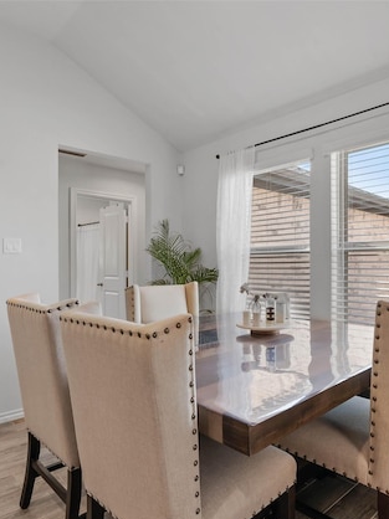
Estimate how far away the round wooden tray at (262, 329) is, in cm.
198.3
